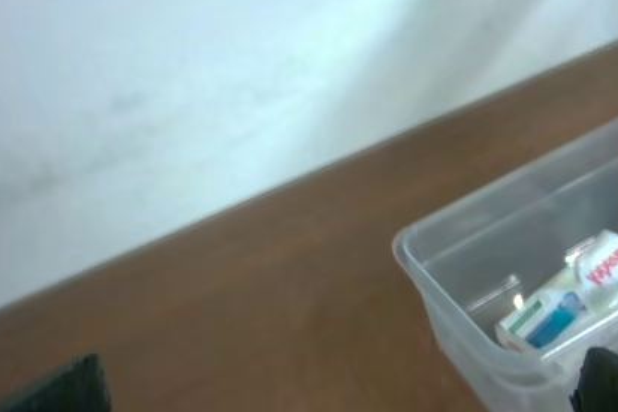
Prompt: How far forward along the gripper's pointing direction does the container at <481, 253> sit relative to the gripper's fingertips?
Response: Around 24.0 centimetres to go.

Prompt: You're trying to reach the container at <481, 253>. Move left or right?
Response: For the container at <481, 253>, it's right.

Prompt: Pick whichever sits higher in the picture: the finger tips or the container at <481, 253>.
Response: In the picture, the container at <481, 253> appears higher than the finger tips.

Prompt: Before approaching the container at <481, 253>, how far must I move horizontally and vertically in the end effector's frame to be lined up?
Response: It's 10.1 centimetres to the right and 12.1 centimetres down in the gripper's frame.

